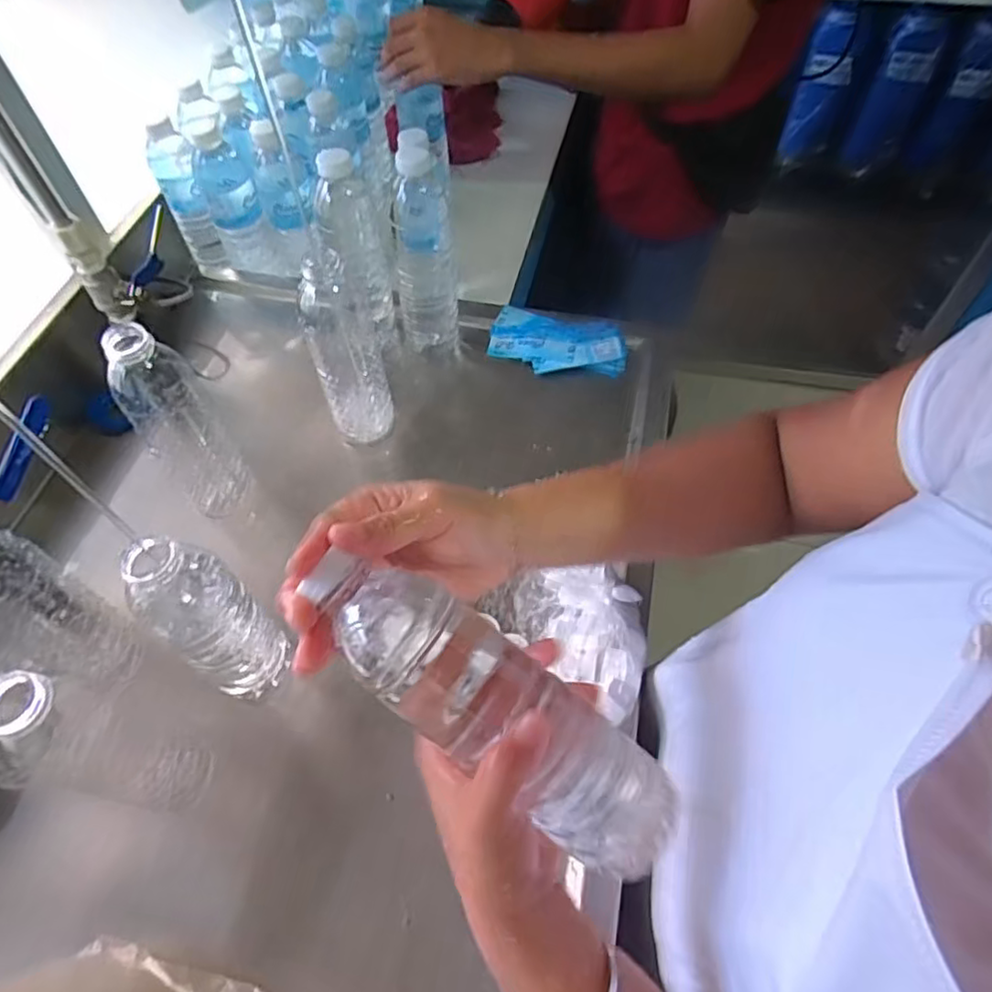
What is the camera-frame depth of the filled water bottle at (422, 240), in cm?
64.9
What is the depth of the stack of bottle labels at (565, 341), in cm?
71.4
